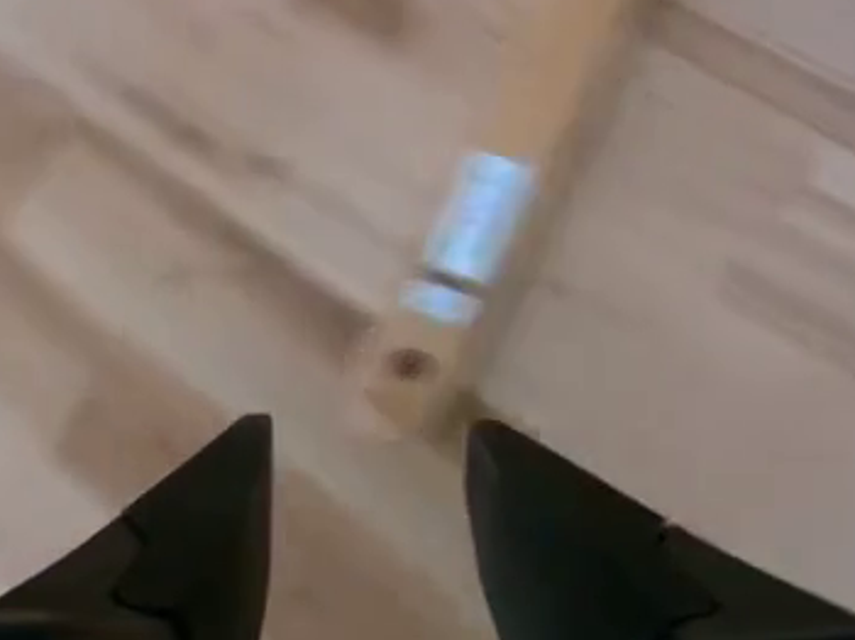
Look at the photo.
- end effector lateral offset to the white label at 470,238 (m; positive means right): +0.028
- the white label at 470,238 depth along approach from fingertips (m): 0.093
